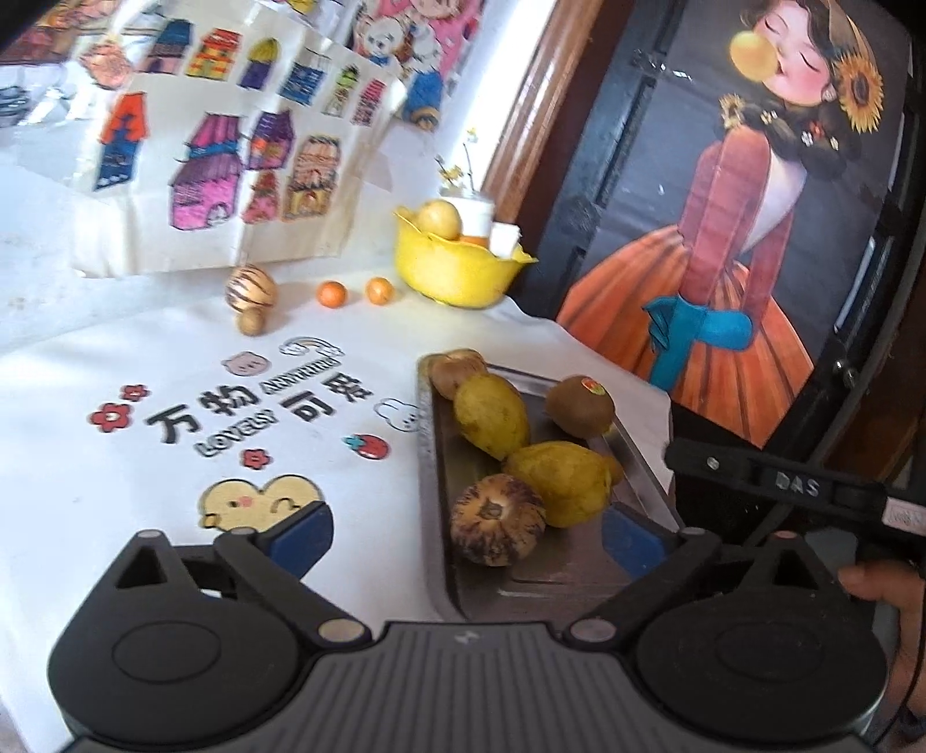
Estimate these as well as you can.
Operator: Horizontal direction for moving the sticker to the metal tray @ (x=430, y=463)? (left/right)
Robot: Left
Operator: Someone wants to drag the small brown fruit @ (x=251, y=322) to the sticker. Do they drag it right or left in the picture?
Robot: Right
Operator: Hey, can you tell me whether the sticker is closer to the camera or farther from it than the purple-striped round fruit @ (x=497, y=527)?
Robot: Farther
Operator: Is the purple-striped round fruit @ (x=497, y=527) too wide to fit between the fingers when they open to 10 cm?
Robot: No
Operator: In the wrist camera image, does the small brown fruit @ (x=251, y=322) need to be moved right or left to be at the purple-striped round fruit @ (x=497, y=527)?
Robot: Right
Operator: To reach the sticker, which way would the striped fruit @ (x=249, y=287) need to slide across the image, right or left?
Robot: Right
